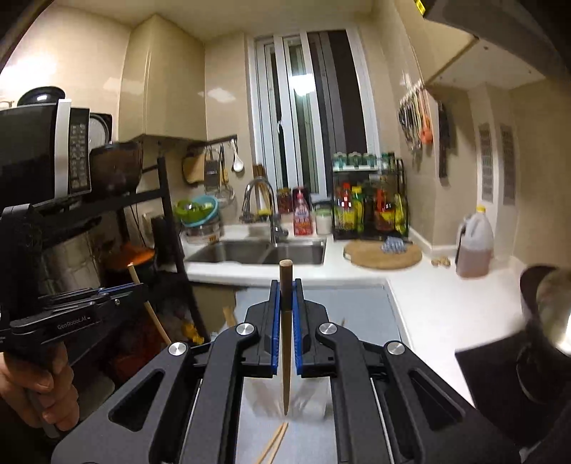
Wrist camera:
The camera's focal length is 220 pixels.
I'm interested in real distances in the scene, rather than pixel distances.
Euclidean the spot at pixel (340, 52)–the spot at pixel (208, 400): 1612 mm
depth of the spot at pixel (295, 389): 276 mm
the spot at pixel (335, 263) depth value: 849 mm
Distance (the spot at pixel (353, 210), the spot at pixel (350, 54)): 1037 mm
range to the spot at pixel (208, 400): 45 mm
